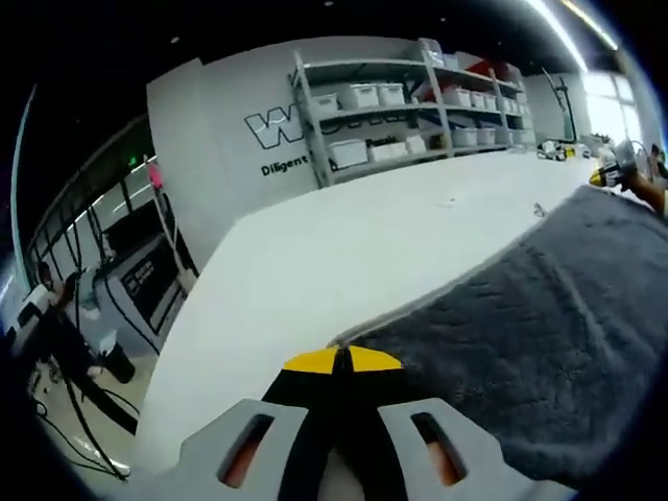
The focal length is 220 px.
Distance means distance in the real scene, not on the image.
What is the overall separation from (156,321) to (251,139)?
6.759 feet

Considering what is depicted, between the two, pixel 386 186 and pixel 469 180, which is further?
pixel 386 186

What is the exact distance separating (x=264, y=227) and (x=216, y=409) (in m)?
0.469

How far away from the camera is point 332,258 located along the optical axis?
278 mm

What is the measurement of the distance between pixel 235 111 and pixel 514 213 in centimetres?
264.8

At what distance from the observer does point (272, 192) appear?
2370mm

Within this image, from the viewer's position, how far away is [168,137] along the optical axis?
1.614m

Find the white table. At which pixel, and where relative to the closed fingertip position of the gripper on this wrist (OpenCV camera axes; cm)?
[344, 251], offset (1.2, -4.8, 16.2)

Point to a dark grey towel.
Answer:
(532, 313)

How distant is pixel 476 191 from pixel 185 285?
255.9 cm

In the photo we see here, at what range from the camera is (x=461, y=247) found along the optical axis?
218mm

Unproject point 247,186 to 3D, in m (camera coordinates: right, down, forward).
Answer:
(-1.005, -0.700, 2.257)

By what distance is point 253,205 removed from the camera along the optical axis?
2.338m

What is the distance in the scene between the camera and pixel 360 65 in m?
1.656

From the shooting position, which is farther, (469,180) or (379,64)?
(379,64)

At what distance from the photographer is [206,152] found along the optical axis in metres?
1.848

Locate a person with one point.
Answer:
[57, 324]

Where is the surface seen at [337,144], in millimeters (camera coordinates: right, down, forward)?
(-3, -1046, 2045)

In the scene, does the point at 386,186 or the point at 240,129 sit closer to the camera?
the point at 386,186

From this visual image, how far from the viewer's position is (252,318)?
19.9 cm
